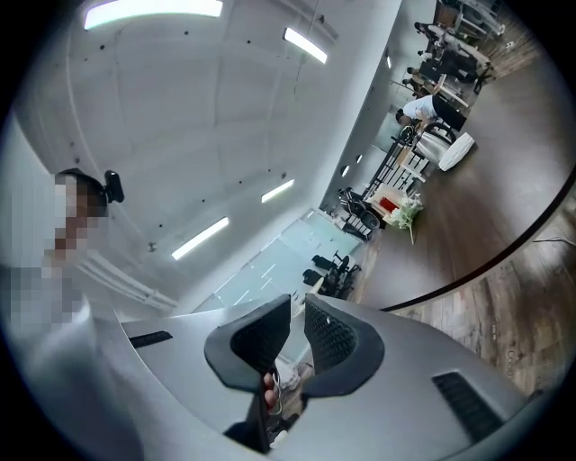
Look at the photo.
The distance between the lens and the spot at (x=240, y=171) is 3.0 m.
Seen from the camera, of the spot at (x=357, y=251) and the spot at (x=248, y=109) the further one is the spot at (x=357, y=251).
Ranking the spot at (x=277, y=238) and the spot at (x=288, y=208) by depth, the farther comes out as the spot at (x=288, y=208).
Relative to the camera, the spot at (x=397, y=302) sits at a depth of 0.3 m.
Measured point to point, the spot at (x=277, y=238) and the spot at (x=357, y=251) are 2.5 m apart.
